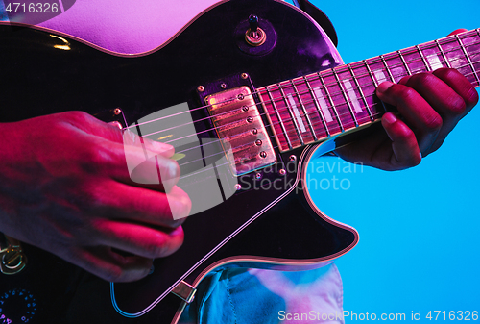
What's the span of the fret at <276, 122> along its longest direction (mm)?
55 mm

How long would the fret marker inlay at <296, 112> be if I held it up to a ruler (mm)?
35 mm

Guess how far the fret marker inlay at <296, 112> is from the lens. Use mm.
280 mm

